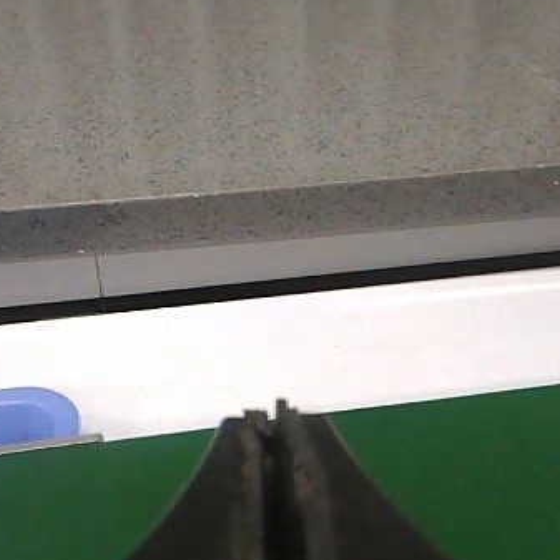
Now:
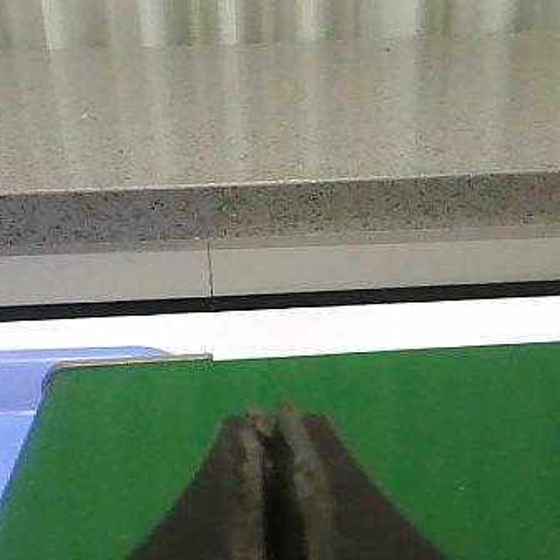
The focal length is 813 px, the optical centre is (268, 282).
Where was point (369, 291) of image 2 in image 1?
[256, 285]
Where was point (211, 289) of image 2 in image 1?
[101, 290]
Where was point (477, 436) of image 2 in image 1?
hidden
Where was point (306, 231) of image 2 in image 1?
[192, 239]
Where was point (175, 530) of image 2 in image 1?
on the gripper
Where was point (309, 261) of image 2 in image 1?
[197, 263]
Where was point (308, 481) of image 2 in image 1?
on the gripper
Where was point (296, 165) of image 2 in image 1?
[179, 168]
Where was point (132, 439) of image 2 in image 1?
[26, 554]
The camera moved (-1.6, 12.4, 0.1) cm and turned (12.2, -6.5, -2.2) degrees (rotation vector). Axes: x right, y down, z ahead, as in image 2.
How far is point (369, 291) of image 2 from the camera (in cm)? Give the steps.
Match in image 1: (256, 285)
Lens distortion: small
Corrected for the turn = (256, 285) rotated by (-12.2, 6.5, 2.2) degrees = (346, 463)
Disparity in y = 463 - 291 = 172 px
Pixels from centre = 463 - 282 = 181 px
Depth = (focal length × move down - pixels from centre × move ahead) / disparity = (813 × 12.4 - 181 × 0.1) / 172 = (10081.2 - 18.1) / 172 = 10063.1 / 172 = 58.5 cm
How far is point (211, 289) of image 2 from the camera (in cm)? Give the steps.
Match in image 1: (101, 290)
Lens distortion: small
Corrected for the turn = (101, 290) rotated by (-12.2, 6.5, 2.2) degrees = (189, 460)
Disparity in y = 460 - 289 = 171 px
Pixels from centre = 460 - 282 = 178 px
Depth = (focal length × move down - pixels from centre × move ahead) / disparity = (813 × 12.4 - 178 × 0.1) / 171 = (10081.2 - 17.8) / 171 = 10063.4 / 171 = 58.9 cm
